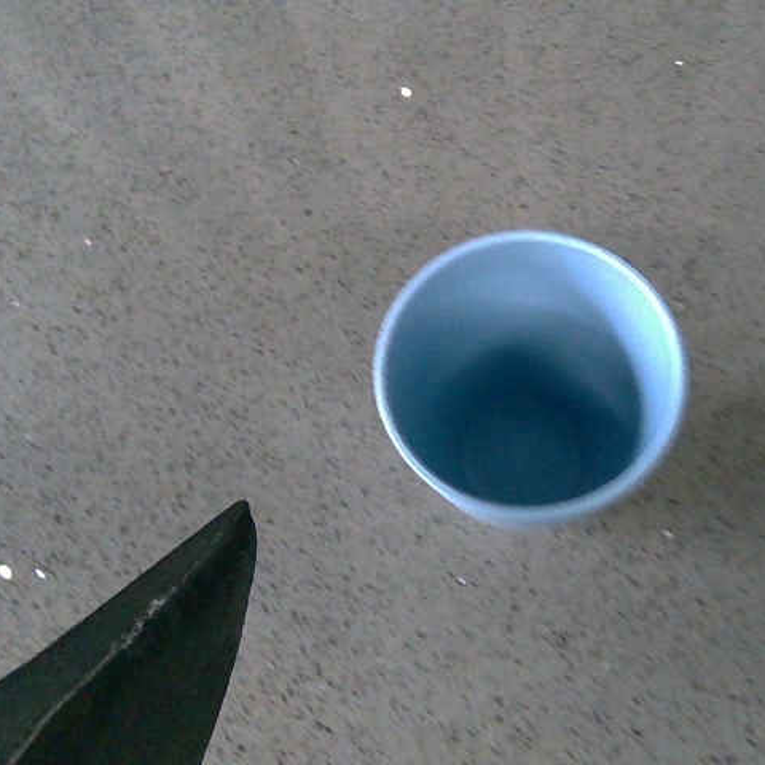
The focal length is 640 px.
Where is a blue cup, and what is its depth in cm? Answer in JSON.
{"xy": [533, 359], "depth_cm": 23.1}
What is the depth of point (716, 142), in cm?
30.8
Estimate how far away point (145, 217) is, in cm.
31.9
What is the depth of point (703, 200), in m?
0.296
